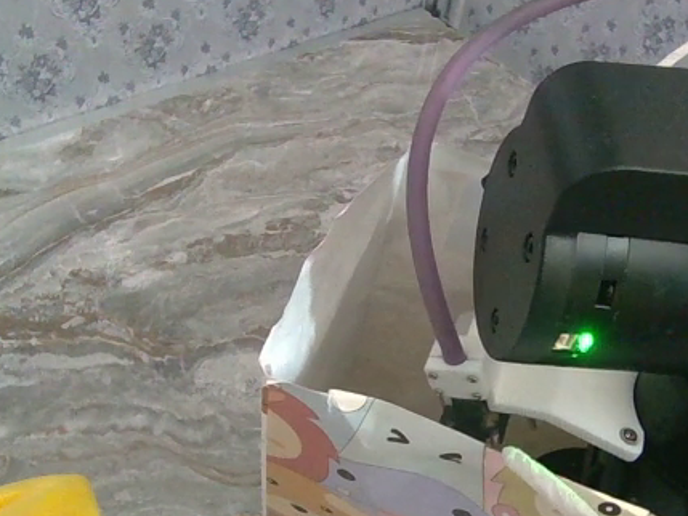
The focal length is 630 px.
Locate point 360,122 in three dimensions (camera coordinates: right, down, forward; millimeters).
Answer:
(18, -145, 682)

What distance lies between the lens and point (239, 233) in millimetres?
559

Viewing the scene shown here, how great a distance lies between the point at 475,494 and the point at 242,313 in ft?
1.138

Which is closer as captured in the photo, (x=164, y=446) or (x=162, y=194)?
(x=164, y=446)

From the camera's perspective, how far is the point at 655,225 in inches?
4.70

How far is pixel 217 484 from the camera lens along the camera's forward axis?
0.413 metres

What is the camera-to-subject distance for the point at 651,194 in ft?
0.374

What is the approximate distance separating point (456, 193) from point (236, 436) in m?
0.274

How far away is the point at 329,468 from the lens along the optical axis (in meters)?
0.200

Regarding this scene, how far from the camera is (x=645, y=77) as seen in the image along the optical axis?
0.421 feet

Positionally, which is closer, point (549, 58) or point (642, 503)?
point (642, 503)

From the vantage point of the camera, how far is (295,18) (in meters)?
0.769

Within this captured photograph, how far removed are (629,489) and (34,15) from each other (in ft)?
1.963

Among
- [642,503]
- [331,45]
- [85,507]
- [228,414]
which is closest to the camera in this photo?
[85,507]

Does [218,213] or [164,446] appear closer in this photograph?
[164,446]

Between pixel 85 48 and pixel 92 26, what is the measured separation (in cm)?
2.3

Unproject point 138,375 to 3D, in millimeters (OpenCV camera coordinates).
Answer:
(-145, 84, 460)

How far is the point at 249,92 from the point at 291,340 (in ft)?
1.818

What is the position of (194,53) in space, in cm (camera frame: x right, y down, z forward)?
(-16.1, -22.2, 70.6)

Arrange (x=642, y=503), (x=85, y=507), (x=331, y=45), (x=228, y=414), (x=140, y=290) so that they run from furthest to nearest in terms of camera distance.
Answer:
(x=331, y=45)
(x=140, y=290)
(x=228, y=414)
(x=642, y=503)
(x=85, y=507)

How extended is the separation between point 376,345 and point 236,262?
0.820 ft

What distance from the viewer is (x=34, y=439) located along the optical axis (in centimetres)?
42.2

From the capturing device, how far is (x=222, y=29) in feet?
2.330
